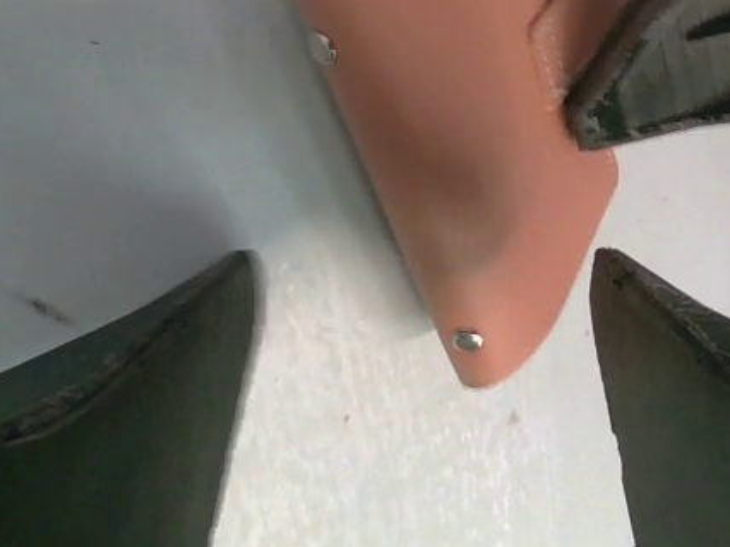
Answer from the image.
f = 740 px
Question: Determine whether the card holder seen at (456, 40) is within 4 inches of the end-effector fingertips. Answer in JSON.
Answer: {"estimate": true}

